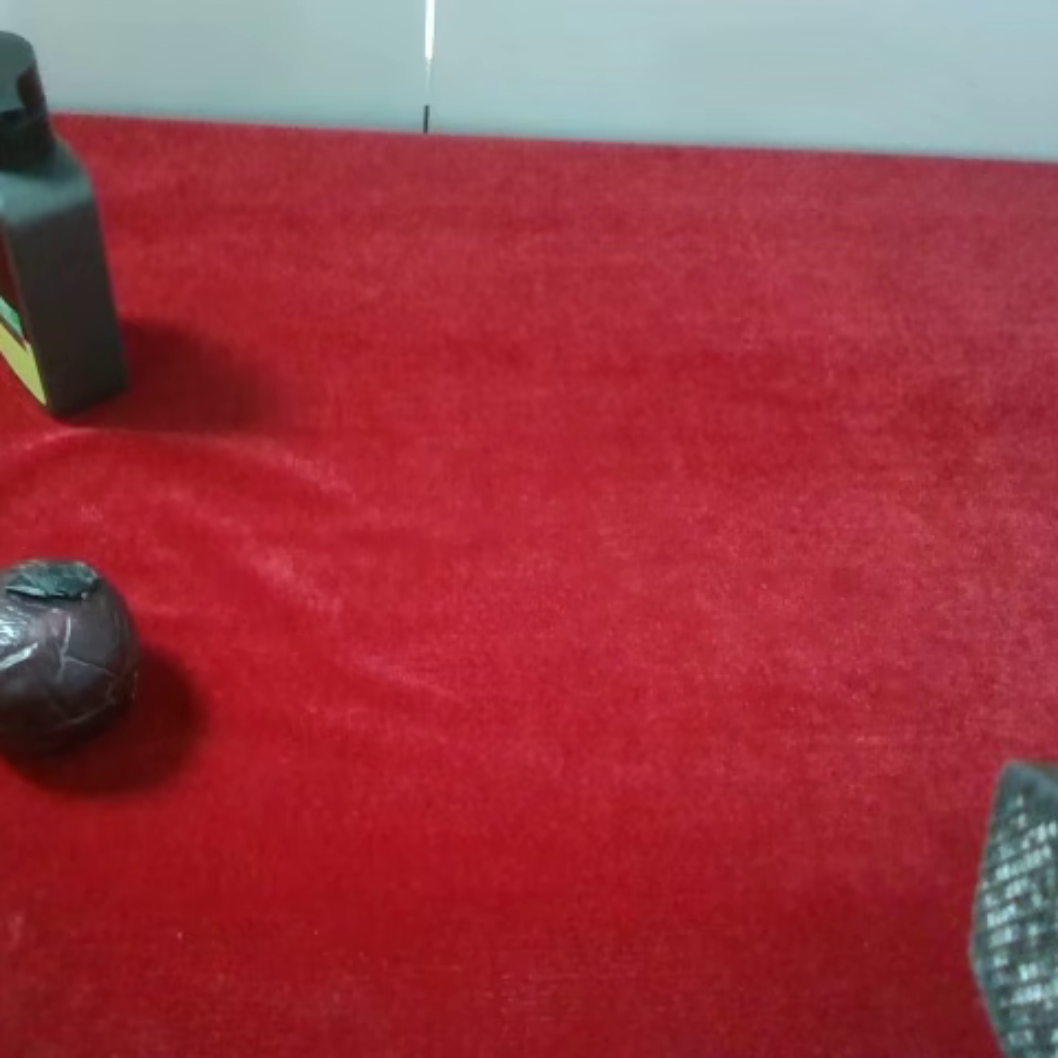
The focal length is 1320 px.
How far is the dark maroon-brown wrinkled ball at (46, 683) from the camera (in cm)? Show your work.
Actual size ≈ 5.7 cm
Endpoints: (8, 567), (68, 747)
Size in the image = √((68 − 8)² + (747 − 567)²) = 190 px
Depth = focal length × actual size / size in the image = 1320 × 5.7 / 190 = 39.6 cm
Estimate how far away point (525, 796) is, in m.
0.416
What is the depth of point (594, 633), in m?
0.458
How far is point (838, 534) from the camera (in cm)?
49.2
